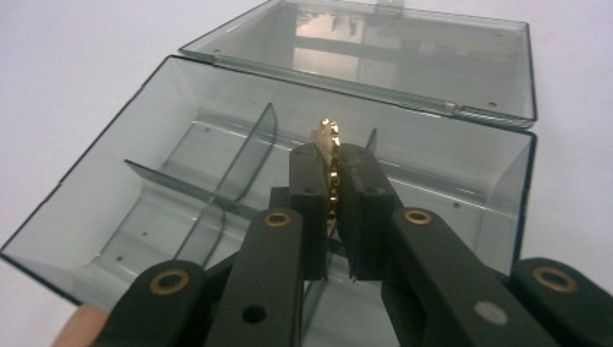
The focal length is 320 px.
Which object, the spot at pixel (174, 151) or the spot at pixel (555, 249), has more distance to the camera?
Answer: the spot at pixel (174, 151)
I'm checking: the spot at pixel (347, 308) further than 6 centimetres from the camera?
Answer: yes
Is the spot at pixel (38, 162) less than 10 centimetres from the camera?
Answer: no
Could you check which is nearer to the camera, the spot at pixel (375, 123) or the spot at pixel (194, 269)?
Answer: the spot at pixel (194, 269)
how far away is the spot at pixel (146, 33) from the camera in this shot
Answer: 26.0 centimetres
How far is the spot at pixel (38, 162) from the spot at pixel (174, 151)?
Answer: 9.9 centimetres
The spot at pixel (347, 308) and the spot at pixel (375, 123): distance?
Answer: 8.7 centimetres
